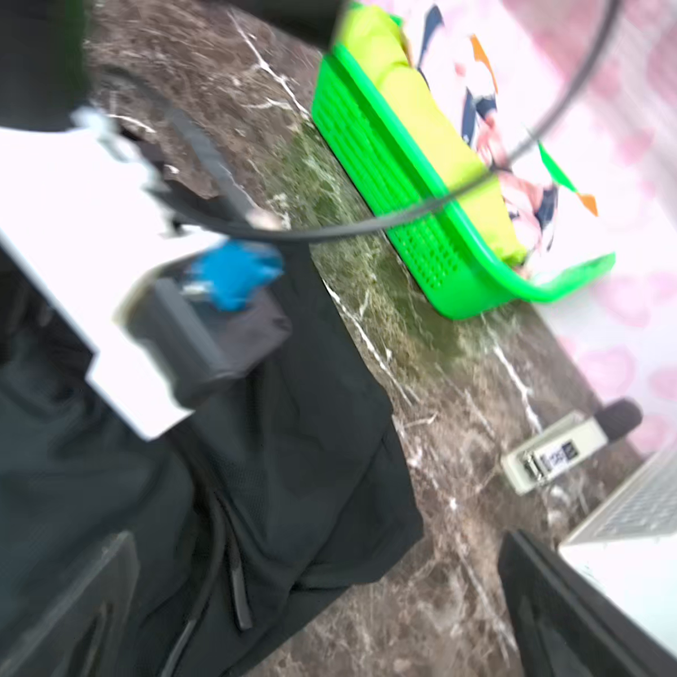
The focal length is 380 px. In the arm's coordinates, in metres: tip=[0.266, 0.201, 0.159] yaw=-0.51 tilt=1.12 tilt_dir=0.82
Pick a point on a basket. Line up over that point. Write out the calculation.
Basket: pixel (466, 280)
Spot straight below the gripper: (198, 586)
Offset right in the picture ≈ 0.189 m
Offset up in the picture ≈ 0.225 m
Picture right, in the arm's axes = (cos(yaw), sin(yaw)) = (cos(-0.51), sin(-0.51)) = (0.873, -0.488)
Picture up, in the arm's axes = (-sin(yaw), cos(yaw)) = (0.488, 0.873)
Move = offset right · picture right + offset up · picture up = 0.189 · (0.873, -0.488) + 0.225 · (0.488, 0.873) = (0.275, 0.104) m
New position = tip + move = (0.266, 0.201) + (0.275, 0.104) = (0.541, 0.305) m
Length of the move = √(0.275² + 0.104²) = 0.294 m
Lined up before moving (within 0.02 m)? 0.294 ≥ 0.02, so no
